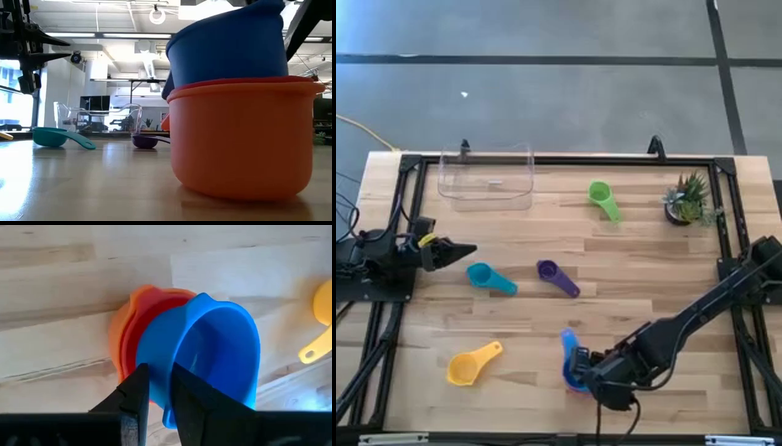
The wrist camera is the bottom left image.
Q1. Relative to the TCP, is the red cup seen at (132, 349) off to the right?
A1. no

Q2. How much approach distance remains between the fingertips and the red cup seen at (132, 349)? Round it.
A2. roughly 2 centimetres

